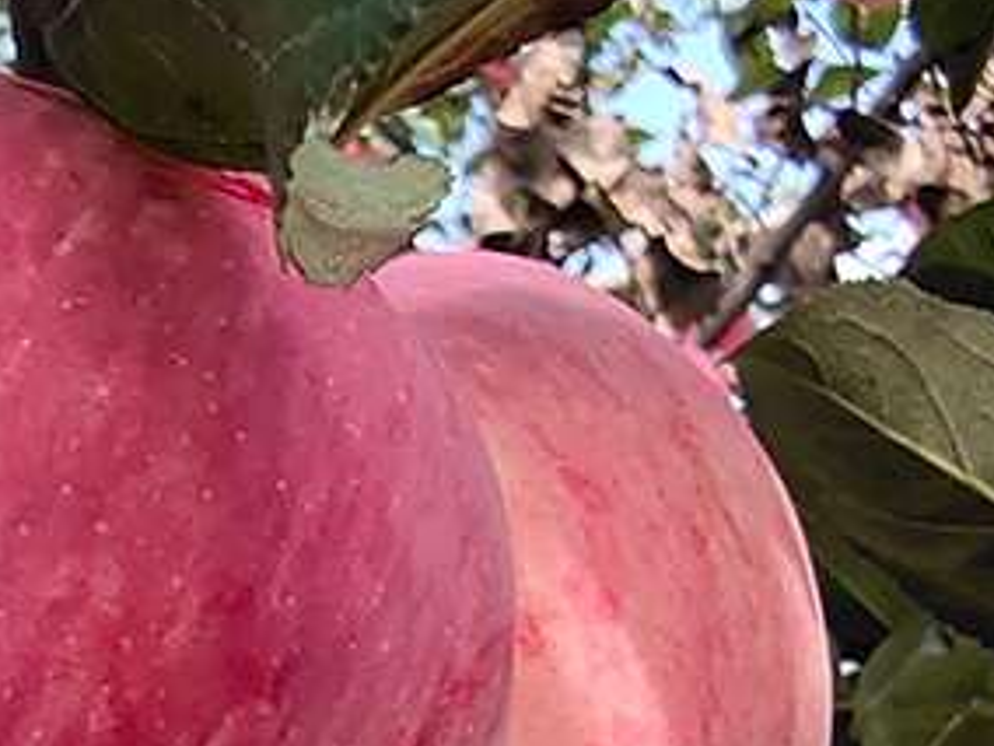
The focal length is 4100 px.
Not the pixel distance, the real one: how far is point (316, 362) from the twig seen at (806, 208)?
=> 26.5 cm.
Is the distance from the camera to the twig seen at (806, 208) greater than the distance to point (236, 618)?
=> Yes.
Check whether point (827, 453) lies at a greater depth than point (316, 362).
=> Yes.
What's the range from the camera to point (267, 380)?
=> 26.3 cm.
